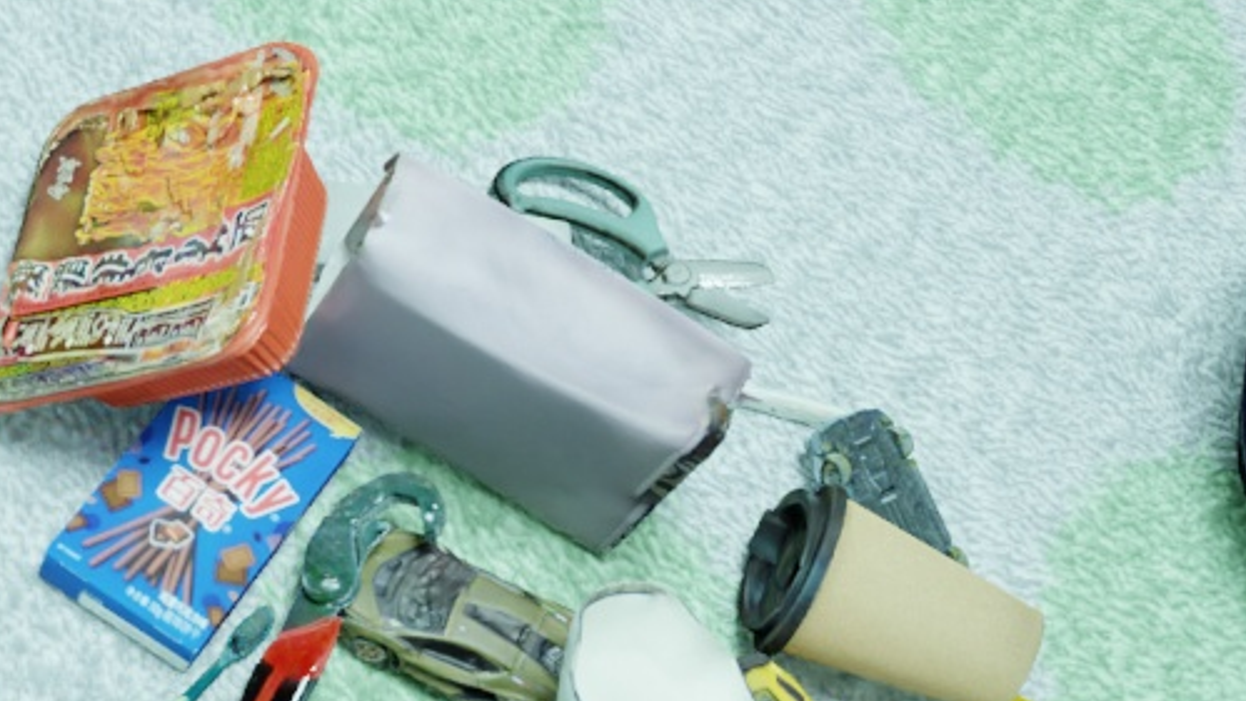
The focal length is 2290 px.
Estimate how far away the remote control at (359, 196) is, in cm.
118.8
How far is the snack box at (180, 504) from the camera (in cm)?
109.6
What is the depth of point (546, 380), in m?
1.057
